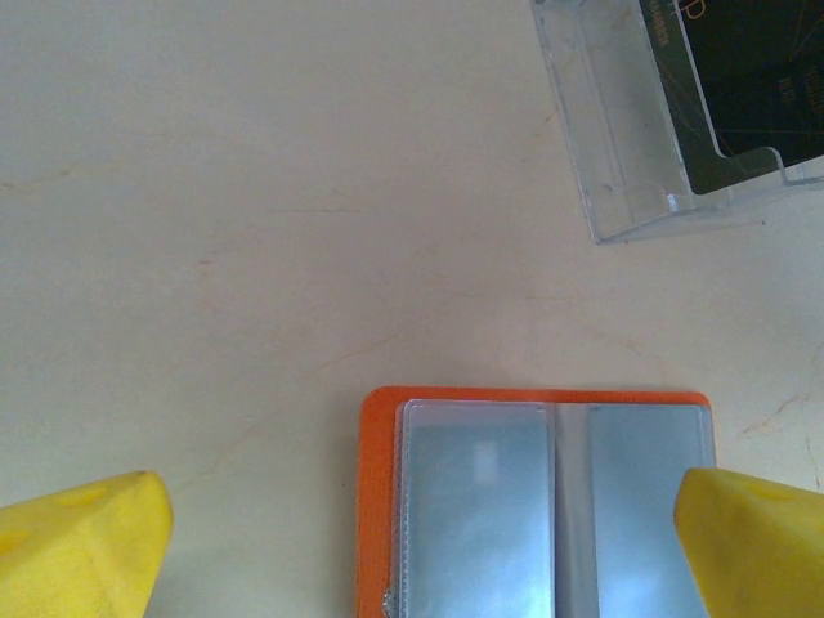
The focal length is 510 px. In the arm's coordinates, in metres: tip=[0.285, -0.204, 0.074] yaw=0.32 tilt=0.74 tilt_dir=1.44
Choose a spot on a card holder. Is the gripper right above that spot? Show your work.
Card holder: at (541, 504)
Spot straight below the gripper: (351, 468)
Gap right in the image ≈ 0.051 m
Gap up in the image ≈ -0.011 m
Image right, in the arm's axes = (cos(yaw), sin(yaw)) = (cos(0.32), sin(0.32)) = (0.949, 0.315)
Image up, in the arm's axes = (-sin(yaw), cos(yaw)) = (-0.315, 0.949)
Move = gap right × image right + gap up × image up = 0.051 × (0.949, 0.315) + (-0.011) × (-0.315, 0.949) = (0.052, 0.006) m
New position = tip + move = (0.285, -0.204) + (0.052, 0.006) = (0.337, -0.198) m
Distance to move = √(0.052² + 0.006²) = 0.052 m
Lined up (within 0.02 m)? 0.052 ≥ 0.02, so no
